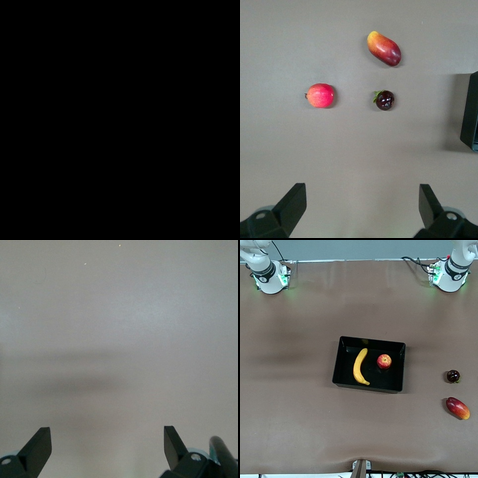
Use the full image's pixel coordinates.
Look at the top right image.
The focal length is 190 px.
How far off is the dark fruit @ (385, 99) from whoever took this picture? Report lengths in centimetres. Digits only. 57.0
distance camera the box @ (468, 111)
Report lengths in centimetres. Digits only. 57.1
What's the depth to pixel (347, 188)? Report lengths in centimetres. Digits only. 67.3
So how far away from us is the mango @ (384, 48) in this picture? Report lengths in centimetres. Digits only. 55.1
